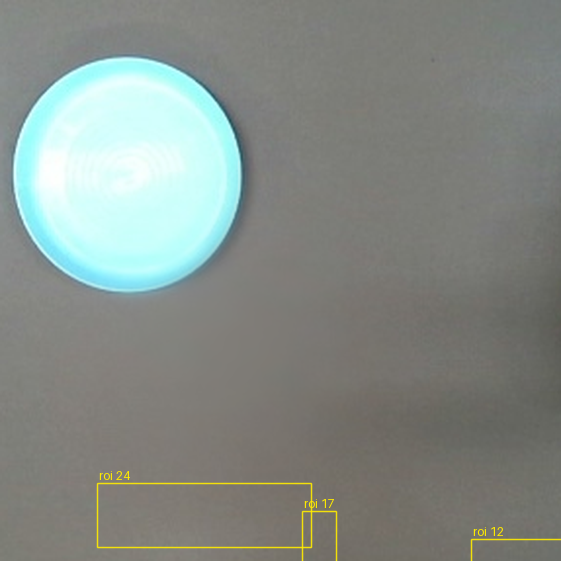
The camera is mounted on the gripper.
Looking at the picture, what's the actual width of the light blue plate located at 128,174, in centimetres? 18.7 cm.
